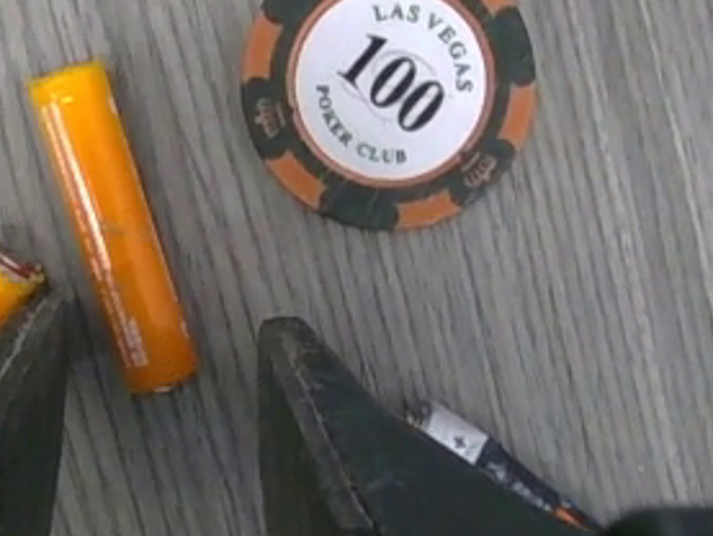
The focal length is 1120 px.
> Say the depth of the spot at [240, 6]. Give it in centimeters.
Roughly 14.8 cm.
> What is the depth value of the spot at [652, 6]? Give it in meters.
0.160 m.
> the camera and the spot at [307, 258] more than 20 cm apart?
no
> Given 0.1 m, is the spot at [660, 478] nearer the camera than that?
no
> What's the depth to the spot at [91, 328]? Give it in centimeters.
Maybe 15.0 cm.
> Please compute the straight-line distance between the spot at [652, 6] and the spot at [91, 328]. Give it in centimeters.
Around 8.9 cm.
